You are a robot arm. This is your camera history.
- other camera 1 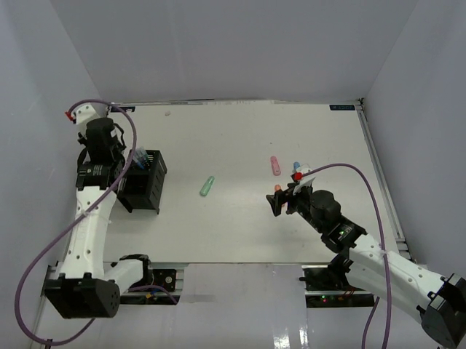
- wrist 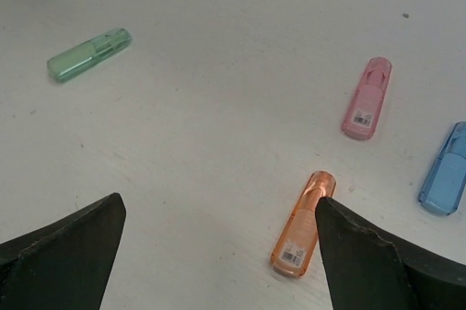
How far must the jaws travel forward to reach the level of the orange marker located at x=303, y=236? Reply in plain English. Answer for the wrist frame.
The orange marker located at x=303, y=236 is 4.5 centimeters ahead.

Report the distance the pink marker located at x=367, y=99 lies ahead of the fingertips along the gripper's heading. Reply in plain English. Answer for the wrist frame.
I'd say 15.7 centimeters.

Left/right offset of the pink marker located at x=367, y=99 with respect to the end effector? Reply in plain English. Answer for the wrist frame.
Around 11.9 centimeters right.

